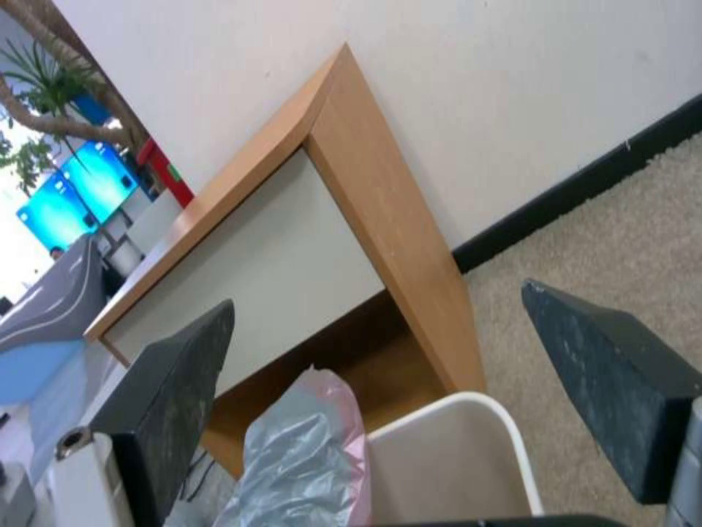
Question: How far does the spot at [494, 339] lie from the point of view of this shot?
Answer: The spot at [494, 339] sits about 67.0 cm away.

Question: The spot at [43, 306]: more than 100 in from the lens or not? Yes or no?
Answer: Yes

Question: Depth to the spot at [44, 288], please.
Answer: It's roughly 494.4 cm from the lens.

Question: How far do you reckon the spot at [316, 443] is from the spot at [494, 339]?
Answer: Approximately 48.4 cm.

